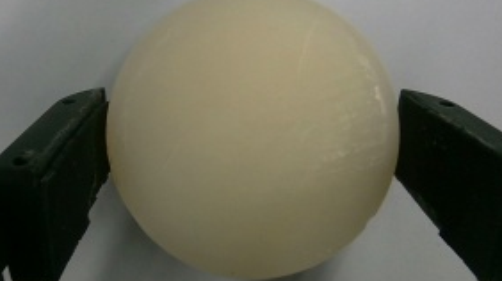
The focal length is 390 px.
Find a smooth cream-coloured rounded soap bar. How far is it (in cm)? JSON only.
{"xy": [251, 120], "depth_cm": 7.5}
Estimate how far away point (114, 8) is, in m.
0.12
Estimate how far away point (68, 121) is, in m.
0.08
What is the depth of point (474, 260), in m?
0.07
